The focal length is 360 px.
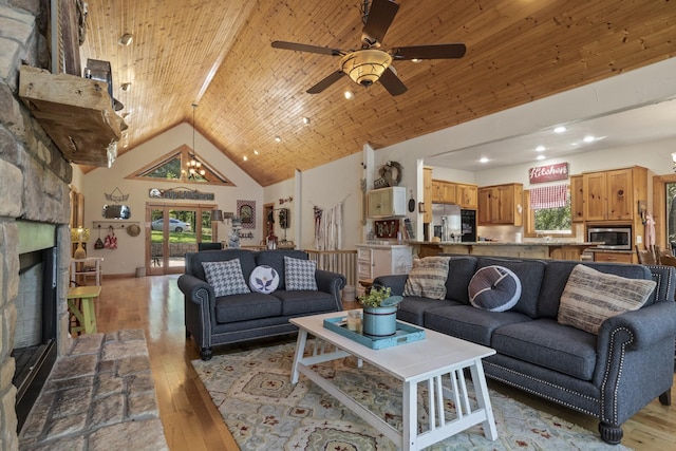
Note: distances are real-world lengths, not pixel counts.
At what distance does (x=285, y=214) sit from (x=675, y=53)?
26.7 ft

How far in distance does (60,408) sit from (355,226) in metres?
5.53

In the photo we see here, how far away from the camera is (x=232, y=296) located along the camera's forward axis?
3.60 metres

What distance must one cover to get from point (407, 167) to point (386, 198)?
58cm

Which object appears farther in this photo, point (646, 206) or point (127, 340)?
point (646, 206)

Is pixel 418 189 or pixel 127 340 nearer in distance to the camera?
pixel 127 340

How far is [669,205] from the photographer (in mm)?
5574

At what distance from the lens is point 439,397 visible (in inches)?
74.0

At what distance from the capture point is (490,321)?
2658 millimetres

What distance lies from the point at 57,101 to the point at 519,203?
768 centimetres

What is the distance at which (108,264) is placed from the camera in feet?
30.5

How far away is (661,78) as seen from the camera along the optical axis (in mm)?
3061

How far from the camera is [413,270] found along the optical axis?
3.77 meters

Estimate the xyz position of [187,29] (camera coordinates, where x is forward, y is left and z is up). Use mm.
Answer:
(4449, 1866, 2436)

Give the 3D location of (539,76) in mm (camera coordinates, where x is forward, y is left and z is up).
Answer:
(3695, -2072, 1534)

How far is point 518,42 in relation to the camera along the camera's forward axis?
3455 mm

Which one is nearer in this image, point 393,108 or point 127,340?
point 127,340

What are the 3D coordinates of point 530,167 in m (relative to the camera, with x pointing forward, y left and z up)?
(7.21, -3.87, 1.17)

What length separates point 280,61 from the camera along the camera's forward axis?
17.8 ft

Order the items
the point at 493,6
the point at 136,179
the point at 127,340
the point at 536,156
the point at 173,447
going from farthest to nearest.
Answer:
the point at 136,179, the point at 536,156, the point at 493,6, the point at 127,340, the point at 173,447

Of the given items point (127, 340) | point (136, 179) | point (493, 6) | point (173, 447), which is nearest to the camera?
point (173, 447)

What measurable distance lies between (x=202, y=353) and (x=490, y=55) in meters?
4.06

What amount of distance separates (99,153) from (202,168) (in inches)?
355
